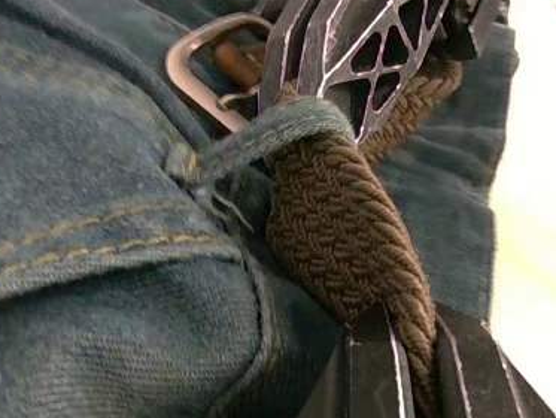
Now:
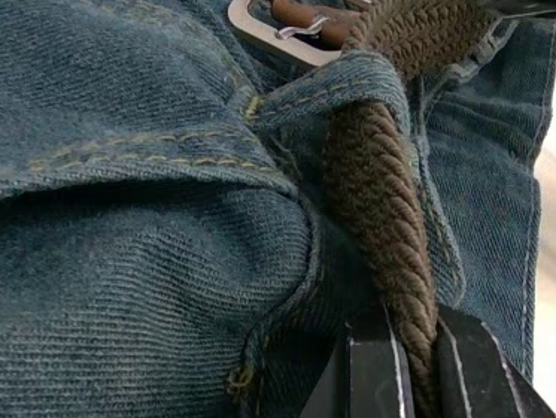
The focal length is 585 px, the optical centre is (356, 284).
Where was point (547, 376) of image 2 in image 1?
out of view
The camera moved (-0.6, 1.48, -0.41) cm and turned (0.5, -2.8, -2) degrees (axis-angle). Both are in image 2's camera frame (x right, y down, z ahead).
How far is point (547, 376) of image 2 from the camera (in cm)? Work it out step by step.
In image 1: out of view, so can't triangulate
Depth by eye ≈ 15.7 cm
